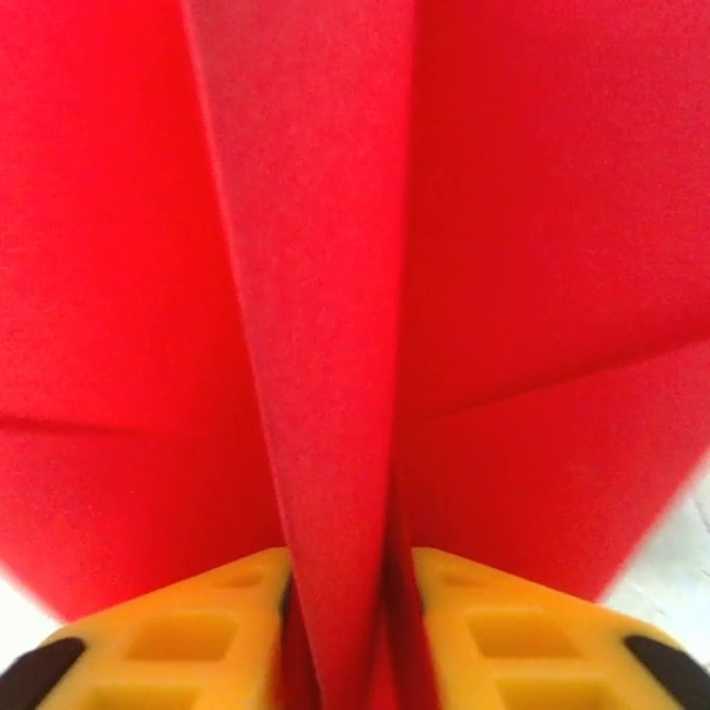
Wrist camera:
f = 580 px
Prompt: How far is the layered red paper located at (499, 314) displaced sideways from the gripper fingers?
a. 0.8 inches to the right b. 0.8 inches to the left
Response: a

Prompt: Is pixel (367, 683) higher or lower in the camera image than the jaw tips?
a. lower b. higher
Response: a

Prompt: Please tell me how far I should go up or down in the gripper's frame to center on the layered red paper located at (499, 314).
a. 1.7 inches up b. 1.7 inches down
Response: a

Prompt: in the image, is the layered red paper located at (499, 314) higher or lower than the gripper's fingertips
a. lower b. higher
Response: b

